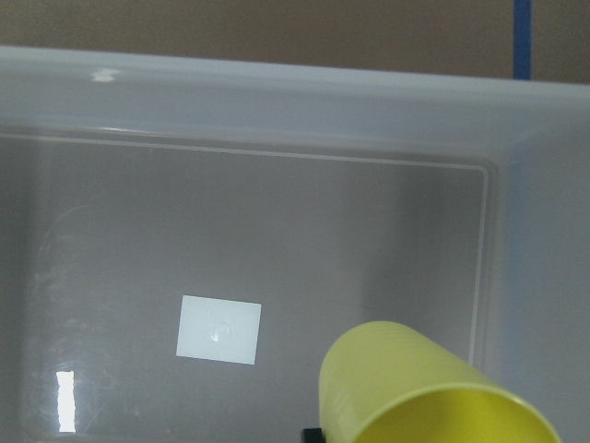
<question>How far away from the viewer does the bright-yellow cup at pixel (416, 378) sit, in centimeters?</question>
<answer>15.6 centimeters or so.</answer>
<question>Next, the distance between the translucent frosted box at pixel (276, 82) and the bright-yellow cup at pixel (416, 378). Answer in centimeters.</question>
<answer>Somewhere around 11.6 centimeters.</answer>
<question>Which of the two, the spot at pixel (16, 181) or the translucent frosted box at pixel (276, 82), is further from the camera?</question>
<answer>The spot at pixel (16, 181) lies farther out.</answer>
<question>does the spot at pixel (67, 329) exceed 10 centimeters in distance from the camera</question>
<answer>yes</answer>
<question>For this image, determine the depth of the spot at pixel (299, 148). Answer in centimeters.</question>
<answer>Roughly 24.0 centimeters.</answer>
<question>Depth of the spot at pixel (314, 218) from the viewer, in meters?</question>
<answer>The depth is 0.242 meters.</answer>
